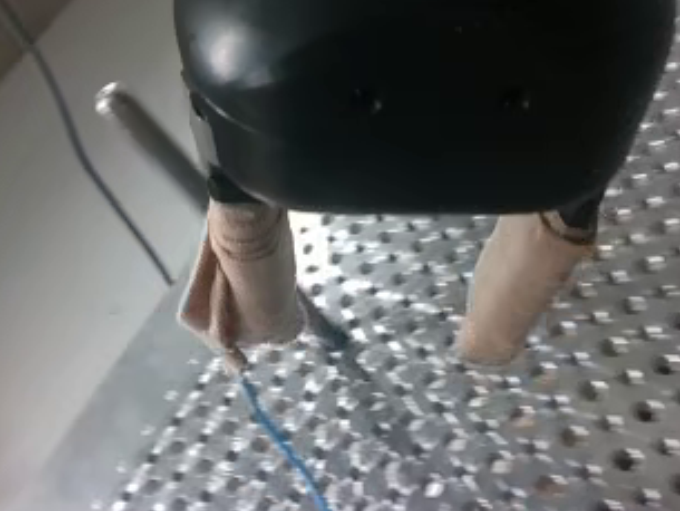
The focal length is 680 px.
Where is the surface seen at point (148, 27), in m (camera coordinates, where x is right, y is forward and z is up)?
(-0.579, 2.088, 0.686)

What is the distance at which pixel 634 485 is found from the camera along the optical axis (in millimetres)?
231

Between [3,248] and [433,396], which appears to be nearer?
[433,396]

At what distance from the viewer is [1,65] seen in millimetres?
2255

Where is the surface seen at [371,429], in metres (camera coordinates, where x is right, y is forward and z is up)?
(0.013, 0.284, -0.074)

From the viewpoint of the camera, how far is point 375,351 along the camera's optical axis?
0.31 meters

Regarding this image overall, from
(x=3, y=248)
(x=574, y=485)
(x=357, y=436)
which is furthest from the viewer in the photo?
(x=3, y=248)

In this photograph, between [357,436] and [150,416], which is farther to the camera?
[150,416]

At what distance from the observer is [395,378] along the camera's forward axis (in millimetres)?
293

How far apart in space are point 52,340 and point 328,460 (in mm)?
1338

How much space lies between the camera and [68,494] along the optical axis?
332 millimetres

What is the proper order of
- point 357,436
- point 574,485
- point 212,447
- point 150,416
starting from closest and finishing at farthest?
1. point 574,485
2. point 357,436
3. point 212,447
4. point 150,416

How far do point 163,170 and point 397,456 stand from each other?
0.14 metres

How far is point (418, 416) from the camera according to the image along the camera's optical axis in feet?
0.92

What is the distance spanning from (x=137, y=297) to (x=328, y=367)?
120.4 cm

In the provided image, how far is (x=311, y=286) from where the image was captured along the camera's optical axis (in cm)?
34.3

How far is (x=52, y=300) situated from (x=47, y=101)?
812 mm

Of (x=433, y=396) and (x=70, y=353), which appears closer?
(x=433, y=396)

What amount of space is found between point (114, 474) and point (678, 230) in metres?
0.28

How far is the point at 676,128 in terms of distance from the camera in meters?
0.31

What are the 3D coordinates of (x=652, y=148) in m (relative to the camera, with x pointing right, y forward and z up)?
(0.141, 0.308, 0.048)

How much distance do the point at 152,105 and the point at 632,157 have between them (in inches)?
66.43

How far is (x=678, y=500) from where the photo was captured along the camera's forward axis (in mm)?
223
